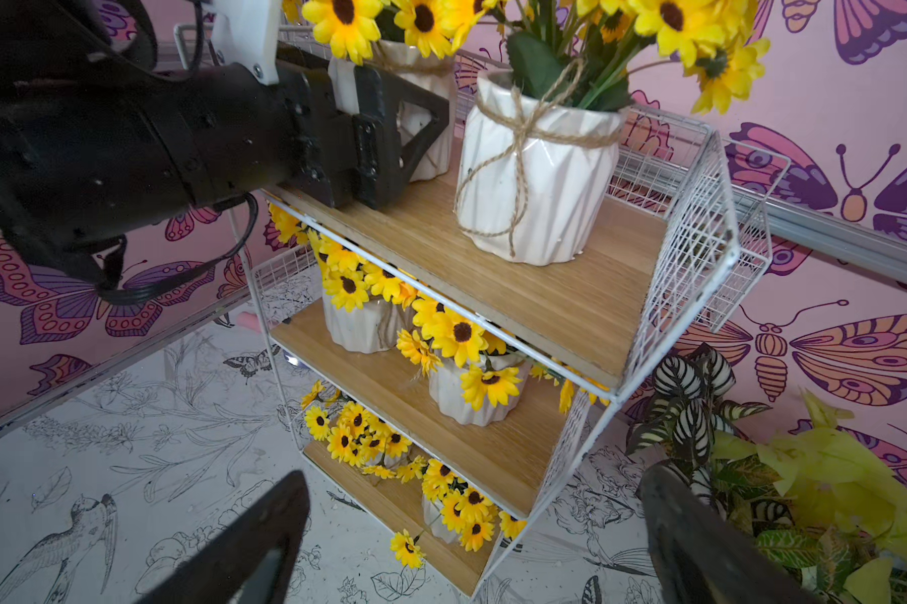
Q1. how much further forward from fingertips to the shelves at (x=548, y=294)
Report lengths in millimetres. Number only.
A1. 104

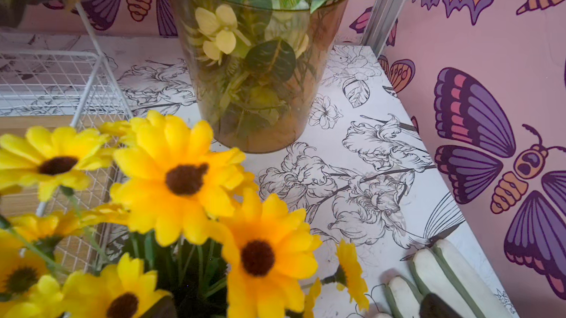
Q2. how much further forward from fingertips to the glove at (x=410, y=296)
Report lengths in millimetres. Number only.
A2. 96

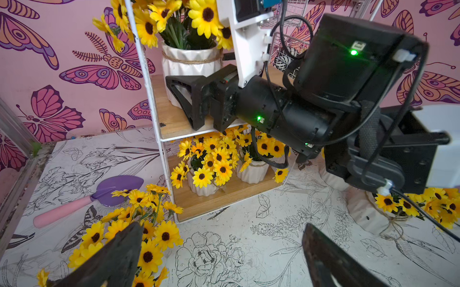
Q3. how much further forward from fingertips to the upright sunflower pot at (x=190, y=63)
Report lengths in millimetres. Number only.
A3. 159

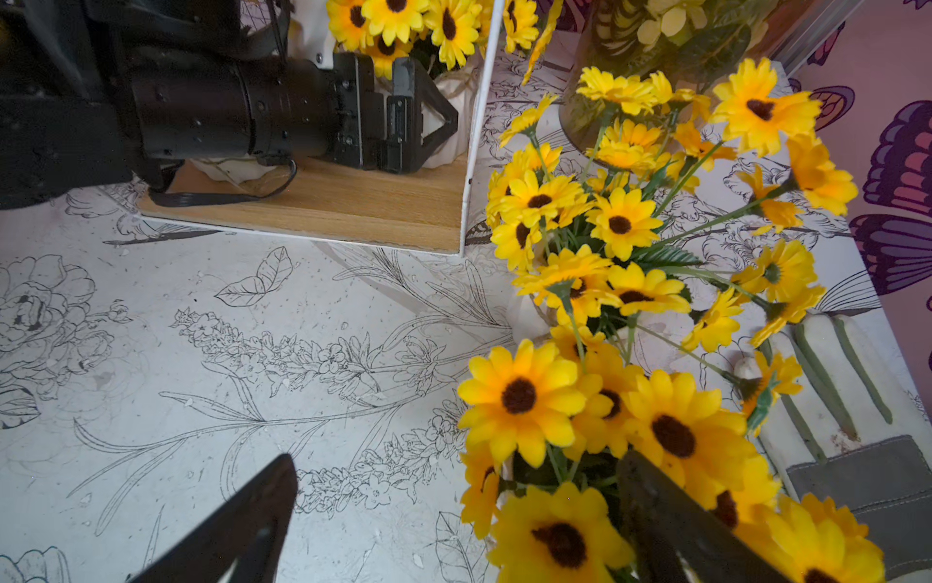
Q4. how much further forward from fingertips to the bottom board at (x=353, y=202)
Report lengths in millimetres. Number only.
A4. 244

